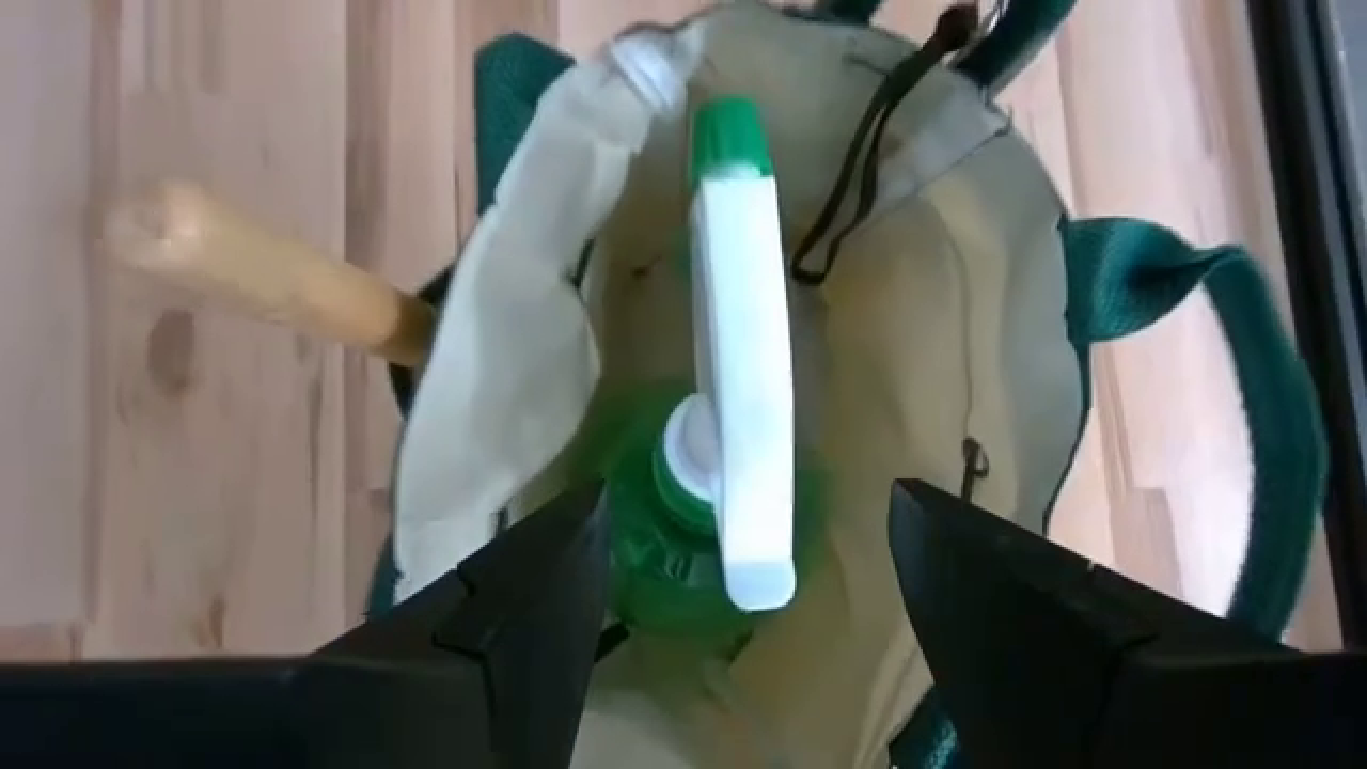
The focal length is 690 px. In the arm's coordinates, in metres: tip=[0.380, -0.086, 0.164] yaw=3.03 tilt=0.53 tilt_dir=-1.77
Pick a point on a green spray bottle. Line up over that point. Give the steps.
Green spray bottle: at (723, 462)
Going straight down, the gripper lands at: (751, 503)
Offset right in the picture ≈ -0.005 m
Offset up in the picture ≈ 0.007 m
Picture right, in the arm's axes = (cos(yaw), sin(yaw)) = (cos(3.03), sin(3.03)) = (-0.994, 0.111)
Picture up, in the arm's axes = (-sin(yaw), cos(yaw)) = (-0.111, -0.994)
Move = offset right × picture right + offset up × picture up = -0.005 × (-0.994, 0.111) + 0.007 × (-0.111, -0.994) = (0.004, -0.008) m
Goal = tip + move = (0.380, -0.086) + (0.004, -0.008) = (0.384, -0.094) m
Distance to move = √(0.004² + (-0.008)²) = 0.009 m
Already lined up (within 0.02 m)? 0.009 < 0.02, so yes
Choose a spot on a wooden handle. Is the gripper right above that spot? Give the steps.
Wooden handle: at (261, 270)
Going straight down, the gripper lands at: (751, 503)
Offset right in the picture ≈ -0.086 m
Offset up in the picture ≈ 0.038 m
Picture right, in the arm's axes = (cos(yaw), sin(yaw)) = (cos(3.03), sin(3.03)) = (-0.994, 0.111)
Picture up, in the arm's axes = (-sin(yaw), cos(yaw)) = (-0.111, -0.994)
Move = offset right × picture right + offset up × picture up = -0.086 × (-0.994, 0.111) + 0.038 × (-0.111, -0.994) = (0.081, -0.047) m
Goal = tip + move = (0.380, -0.086) + (0.081, -0.047) = (0.461, -0.133) m
Distance to move = √(0.081² + (-0.047)²) = 0.094 m
Lined up (within 0.02 m)? 0.094 ≥ 0.02, so no
